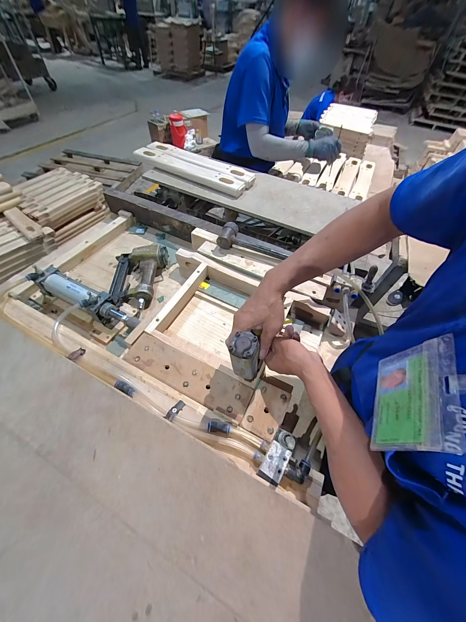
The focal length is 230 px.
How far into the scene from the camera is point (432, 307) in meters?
0.26

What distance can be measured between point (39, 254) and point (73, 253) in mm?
607

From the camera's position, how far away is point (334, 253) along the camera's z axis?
1.300 feet

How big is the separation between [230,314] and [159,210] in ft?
1.59

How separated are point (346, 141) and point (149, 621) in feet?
5.66

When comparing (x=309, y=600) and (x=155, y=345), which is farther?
(x=155, y=345)

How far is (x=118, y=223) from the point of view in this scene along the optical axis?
2.831 ft

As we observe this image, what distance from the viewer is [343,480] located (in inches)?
11.47

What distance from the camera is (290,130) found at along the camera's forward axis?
1115 millimetres

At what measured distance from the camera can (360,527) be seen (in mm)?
258

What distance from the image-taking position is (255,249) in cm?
69.5

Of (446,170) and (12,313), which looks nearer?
(446,170)

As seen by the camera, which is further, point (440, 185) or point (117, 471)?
point (117, 471)

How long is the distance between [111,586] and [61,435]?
18.8 cm

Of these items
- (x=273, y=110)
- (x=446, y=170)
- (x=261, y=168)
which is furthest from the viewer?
(x=261, y=168)

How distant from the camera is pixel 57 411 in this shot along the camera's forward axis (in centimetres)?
34.8

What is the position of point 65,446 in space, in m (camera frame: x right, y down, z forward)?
(-0.240, 0.194, 0.322)

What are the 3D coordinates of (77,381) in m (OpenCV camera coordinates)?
(-0.258, 0.117, 0.374)

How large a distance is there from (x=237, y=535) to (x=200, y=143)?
104.09 inches

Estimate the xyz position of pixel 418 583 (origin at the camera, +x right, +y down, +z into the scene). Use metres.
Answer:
(0.144, 0.211, 0.174)

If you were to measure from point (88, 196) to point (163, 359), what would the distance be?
5.792 ft

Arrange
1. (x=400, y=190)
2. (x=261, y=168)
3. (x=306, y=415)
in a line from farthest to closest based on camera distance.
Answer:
(x=261, y=168) → (x=306, y=415) → (x=400, y=190)

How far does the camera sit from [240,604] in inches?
9.58
